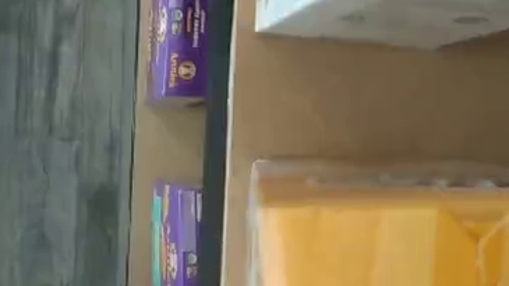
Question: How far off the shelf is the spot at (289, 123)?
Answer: 0.000 m

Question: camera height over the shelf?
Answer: 0.321 m

